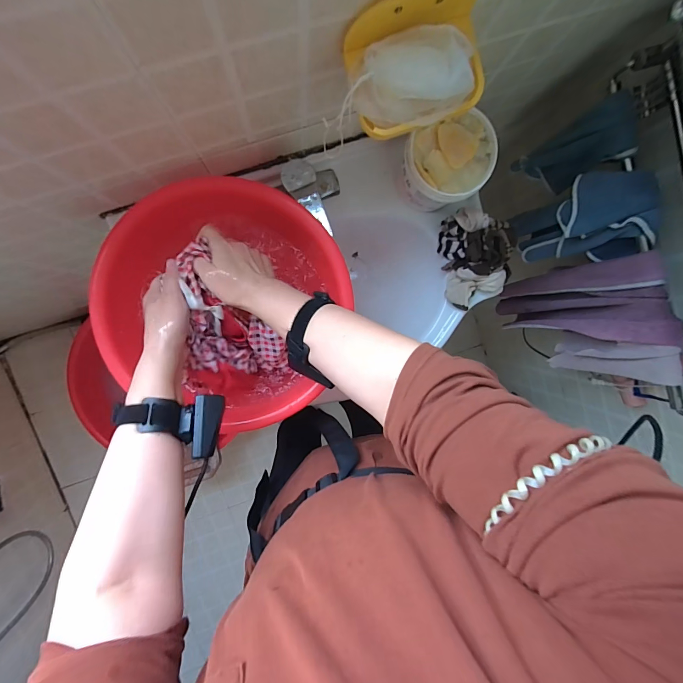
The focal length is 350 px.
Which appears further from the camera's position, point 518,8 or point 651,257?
point 651,257

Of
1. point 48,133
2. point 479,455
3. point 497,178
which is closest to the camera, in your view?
point 479,455

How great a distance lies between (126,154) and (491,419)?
47.6 centimetres

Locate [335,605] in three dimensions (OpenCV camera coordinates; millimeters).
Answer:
(-4, 179, 235)

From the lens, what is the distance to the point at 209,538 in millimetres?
1291

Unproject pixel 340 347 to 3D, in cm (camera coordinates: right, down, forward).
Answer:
(-0.1, 0.6, 33.9)

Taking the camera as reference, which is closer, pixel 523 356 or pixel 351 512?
pixel 351 512

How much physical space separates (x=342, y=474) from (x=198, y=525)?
1.157 metres

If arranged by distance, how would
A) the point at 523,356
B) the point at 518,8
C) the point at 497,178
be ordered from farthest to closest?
the point at 523,356 → the point at 497,178 → the point at 518,8

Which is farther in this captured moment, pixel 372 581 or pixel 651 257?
pixel 651 257

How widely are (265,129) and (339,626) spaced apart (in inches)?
20.62

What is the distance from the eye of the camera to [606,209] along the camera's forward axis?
0.561m

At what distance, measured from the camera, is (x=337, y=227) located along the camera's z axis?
0.705m

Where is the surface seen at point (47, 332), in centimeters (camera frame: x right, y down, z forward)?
(-103.5, -3.1, 122.0)

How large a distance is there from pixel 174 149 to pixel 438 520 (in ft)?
1.603

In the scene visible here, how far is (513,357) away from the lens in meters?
1.196

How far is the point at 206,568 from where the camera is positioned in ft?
4.205

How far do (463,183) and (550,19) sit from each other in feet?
0.649

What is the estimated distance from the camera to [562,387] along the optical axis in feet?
3.305

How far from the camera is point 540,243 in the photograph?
716mm

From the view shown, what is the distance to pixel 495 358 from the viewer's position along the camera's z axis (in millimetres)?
1300

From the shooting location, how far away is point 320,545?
29.6 cm

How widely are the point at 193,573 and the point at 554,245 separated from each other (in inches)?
60.69
